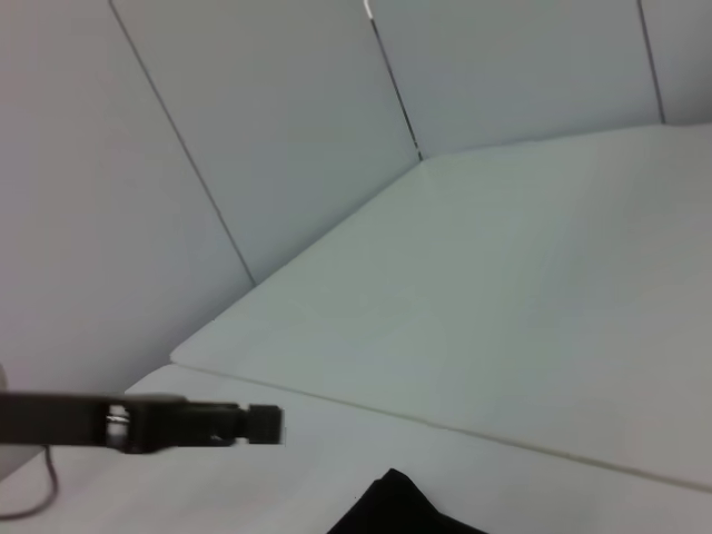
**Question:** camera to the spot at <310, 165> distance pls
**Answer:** 38.6 in.

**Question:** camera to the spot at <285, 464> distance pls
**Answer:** 21.1 in.

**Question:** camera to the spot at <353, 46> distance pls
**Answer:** 39.5 in.

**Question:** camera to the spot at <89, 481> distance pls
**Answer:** 24.8 in.

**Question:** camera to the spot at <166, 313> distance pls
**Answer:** 34.0 in.

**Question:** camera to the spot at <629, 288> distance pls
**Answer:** 22.6 in.

